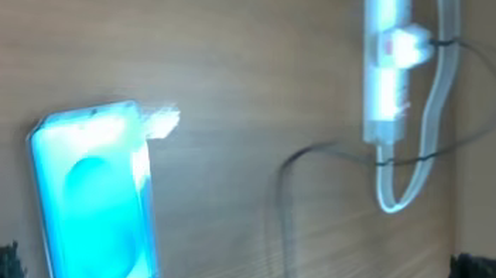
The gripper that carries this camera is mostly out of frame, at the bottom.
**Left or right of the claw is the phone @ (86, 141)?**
Left.

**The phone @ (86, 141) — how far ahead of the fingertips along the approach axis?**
Roughly 18.2 cm.

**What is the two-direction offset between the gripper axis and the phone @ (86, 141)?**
Left: 10.1 cm / down: 7.2 cm.

